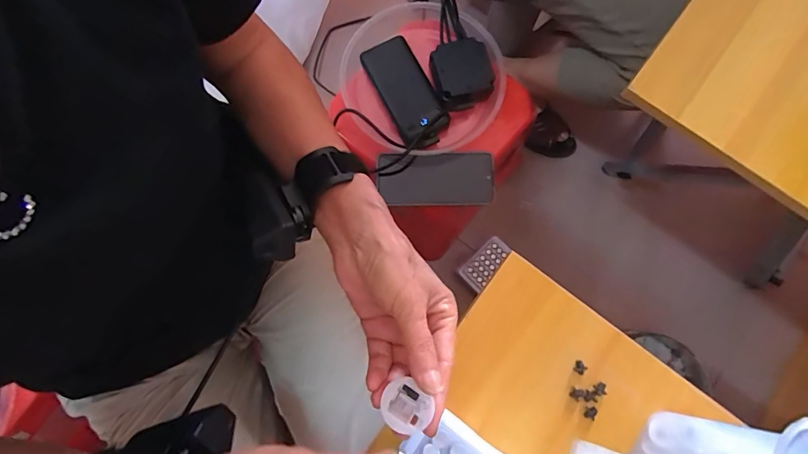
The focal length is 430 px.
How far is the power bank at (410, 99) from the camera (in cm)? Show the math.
Endpoints: (379, 43), (434, 143)
Real size ≈ 16.6 cm
Size in pixels = sqrt((434 - 379)^2 + (143 - 43)^2) = 114 px
Distance from the camera = focal length * real size / size in pixels = 430 * 16.6 / 114 = 62.6 cm
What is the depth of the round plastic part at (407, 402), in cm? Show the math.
Endpoints: (384, 388), (427, 427)
Real size ≈ 3.6 cm
Size in pixels = sqrt((427 - 384)^2 + (427 - 388)^2) = 58 px
Distance from the camera = focal length * real size / size in pixels = 430 * 3.6 / 58 = 26.7 cm
